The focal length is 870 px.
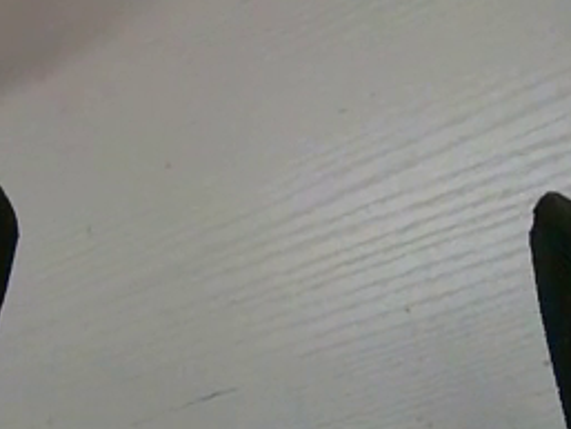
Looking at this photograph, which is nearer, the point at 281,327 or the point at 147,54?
the point at 281,327

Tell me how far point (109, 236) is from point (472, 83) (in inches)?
5.33

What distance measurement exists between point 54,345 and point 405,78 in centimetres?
15.0

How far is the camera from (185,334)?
286 millimetres

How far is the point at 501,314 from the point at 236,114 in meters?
0.112

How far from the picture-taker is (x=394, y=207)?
0.266 meters

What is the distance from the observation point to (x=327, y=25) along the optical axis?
0.293 metres

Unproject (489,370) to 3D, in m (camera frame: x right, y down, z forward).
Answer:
(0.056, 0.042, 0.243)

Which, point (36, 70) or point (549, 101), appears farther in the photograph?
point (36, 70)

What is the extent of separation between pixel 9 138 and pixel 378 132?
0.152 meters

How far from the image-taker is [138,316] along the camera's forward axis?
0.969ft

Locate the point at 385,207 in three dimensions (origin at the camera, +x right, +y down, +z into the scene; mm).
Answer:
(31, -2, 267)

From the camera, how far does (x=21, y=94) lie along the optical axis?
345mm

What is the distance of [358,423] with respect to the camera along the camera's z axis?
10.05 inches

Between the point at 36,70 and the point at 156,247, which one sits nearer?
the point at 156,247

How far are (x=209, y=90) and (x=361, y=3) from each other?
0.061m

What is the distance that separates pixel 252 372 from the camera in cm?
27.3

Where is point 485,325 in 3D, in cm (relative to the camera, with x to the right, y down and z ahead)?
(5.6, 3.1, 24.6)

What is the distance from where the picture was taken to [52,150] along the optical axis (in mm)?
330

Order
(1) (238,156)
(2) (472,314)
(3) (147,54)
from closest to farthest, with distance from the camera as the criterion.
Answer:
(2) (472,314), (1) (238,156), (3) (147,54)

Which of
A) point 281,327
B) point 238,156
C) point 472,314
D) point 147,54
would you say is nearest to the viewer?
point 472,314

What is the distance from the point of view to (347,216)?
272mm

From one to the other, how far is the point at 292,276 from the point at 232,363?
32mm
